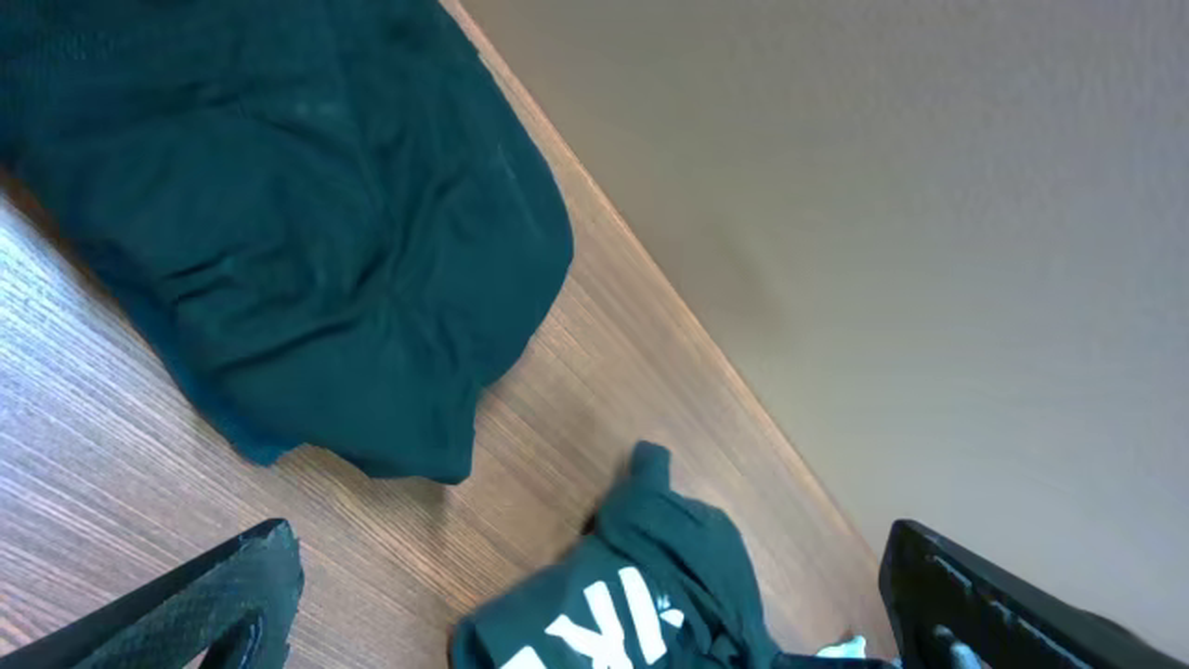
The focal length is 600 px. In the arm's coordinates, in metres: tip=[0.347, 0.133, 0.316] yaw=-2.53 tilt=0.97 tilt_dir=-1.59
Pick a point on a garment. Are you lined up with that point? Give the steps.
Garment: at (270, 149)
Where the gripper would land if lowered straight down: (210, 511)
Offset right in the picture ≈ -0.019 m (measured in the arm's xy plane; from this camera angle, the point appears right of the landing spot)
Offset up in the picture ≈ 0.171 m
Picture right, in the arm's axes = (cos(yaw), sin(yaw)) = (cos(-2.53), sin(-2.53)) = (-0.819, -0.574)
Picture up, in the arm's axes = (-sin(yaw), cos(yaw)) = (0.574, -0.819)
Move = offset right · picture right + offset up · picture up = -0.019 · (-0.819, -0.574) + 0.171 · (0.574, -0.819) = (0.114, -0.129) m
New position = tip + move = (0.347, 0.133) + (0.114, -0.129) = (0.461, 0.004) m
Length of the move = √(0.114² + (-0.129)²) = 0.172 m
Lined up (within 0.02 m)? 0.172 ≥ 0.02, so no
